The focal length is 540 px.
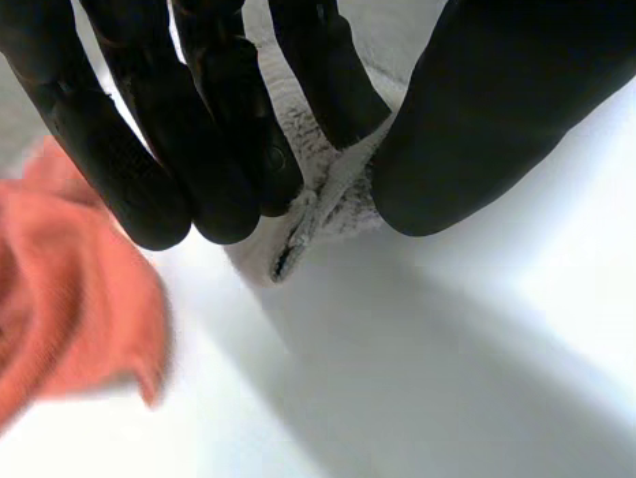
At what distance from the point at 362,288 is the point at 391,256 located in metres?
0.017

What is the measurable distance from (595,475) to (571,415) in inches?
0.67

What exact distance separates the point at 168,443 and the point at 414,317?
4.91 inches

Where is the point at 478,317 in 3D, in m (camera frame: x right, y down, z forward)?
(0.055, 0.027, 0.189)

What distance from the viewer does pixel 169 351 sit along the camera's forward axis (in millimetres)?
261

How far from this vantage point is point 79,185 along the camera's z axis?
347 millimetres

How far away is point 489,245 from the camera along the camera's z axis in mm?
199

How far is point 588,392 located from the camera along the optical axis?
16.2 centimetres

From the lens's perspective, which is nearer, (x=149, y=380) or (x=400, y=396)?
(x=400, y=396)

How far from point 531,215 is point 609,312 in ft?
0.142

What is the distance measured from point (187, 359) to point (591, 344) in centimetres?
17.0

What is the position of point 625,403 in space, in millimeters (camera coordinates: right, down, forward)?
(88, 47, 157)

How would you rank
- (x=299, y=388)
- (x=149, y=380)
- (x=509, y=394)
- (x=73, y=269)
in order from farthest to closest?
(x=73, y=269) → (x=149, y=380) → (x=299, y=388) → (x=509, y=394)

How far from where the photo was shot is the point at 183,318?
0.269 metres

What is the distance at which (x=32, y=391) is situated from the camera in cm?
30.5

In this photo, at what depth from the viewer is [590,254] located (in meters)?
0.180

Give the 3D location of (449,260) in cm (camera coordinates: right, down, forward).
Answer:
(4.9, 0.8, 20.4)

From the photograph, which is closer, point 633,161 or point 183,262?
point 633,161

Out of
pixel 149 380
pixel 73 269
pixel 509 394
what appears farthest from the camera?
pixel 73 269

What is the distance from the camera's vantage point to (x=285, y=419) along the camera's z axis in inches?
8.20

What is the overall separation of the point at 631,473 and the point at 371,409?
79mm

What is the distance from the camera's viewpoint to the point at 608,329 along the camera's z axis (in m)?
0.167
